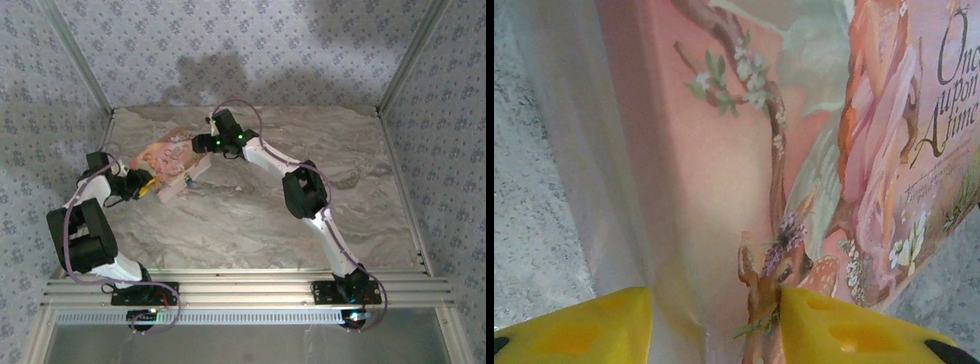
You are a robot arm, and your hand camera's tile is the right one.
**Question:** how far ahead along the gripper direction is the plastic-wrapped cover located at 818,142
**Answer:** About 1.7 centimeters

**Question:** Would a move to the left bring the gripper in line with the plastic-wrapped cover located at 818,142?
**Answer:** No

